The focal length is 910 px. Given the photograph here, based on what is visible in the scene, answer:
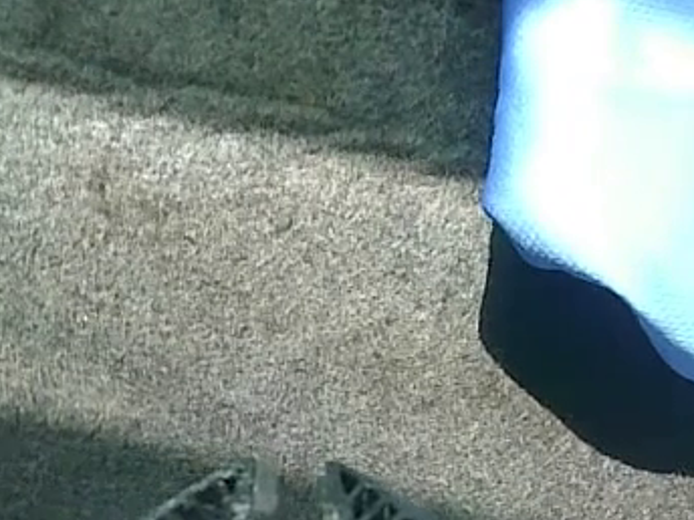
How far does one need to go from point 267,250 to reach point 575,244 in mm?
75

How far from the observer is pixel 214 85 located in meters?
0.218

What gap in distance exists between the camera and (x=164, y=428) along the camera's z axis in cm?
20.9

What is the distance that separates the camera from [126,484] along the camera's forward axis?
20.7 centimetres

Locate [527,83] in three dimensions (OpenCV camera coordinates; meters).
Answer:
(0.034, -0.033, 0.179)

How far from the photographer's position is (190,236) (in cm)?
21.4

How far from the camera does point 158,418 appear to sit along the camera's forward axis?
209 mm

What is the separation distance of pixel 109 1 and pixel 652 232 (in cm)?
13.2

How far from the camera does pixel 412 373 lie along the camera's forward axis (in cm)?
21.7

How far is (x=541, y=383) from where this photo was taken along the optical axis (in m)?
0.221

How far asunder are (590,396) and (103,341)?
0.116 meters

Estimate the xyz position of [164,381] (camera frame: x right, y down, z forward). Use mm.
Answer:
(-43, 28, 210)

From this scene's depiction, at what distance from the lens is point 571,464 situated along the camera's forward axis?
220mm

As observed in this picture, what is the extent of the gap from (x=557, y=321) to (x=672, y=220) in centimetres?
5.3

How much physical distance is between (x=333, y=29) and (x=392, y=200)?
0.043 meters

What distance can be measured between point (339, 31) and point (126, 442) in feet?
0.358

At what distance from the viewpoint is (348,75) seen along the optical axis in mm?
222

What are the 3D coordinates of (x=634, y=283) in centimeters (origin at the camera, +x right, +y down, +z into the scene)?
(5.3, 0.4, 17.2)
